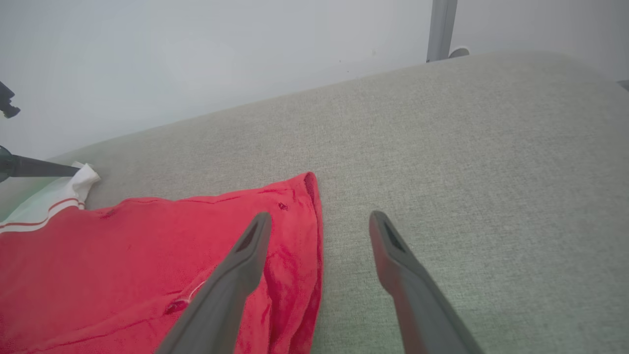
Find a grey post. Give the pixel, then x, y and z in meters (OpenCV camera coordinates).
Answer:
(442, 29), at (0.266, -0.310, 0.493)

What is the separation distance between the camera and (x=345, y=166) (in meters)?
0.234

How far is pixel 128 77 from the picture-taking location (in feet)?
1.605

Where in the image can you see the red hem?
[295,255]

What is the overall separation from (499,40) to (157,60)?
2.485ft

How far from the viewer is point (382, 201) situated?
0.660 ft

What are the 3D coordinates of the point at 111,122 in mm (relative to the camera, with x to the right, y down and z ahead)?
(-483, -133, 560)

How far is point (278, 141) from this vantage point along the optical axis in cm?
28.5

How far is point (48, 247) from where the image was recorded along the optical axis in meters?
0.243

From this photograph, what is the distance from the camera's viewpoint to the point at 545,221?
0.165m

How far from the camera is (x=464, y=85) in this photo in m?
0.281

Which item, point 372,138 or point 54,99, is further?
point 54,99

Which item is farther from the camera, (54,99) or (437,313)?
(54,99)

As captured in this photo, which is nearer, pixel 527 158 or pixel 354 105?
pixel 527 158

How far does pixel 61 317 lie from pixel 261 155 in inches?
8.98

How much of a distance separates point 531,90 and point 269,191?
300 mm

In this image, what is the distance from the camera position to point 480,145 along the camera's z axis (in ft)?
0.711

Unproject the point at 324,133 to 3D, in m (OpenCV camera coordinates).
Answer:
(0.011, -0.050, 0.274)

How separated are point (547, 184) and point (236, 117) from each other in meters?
0.351
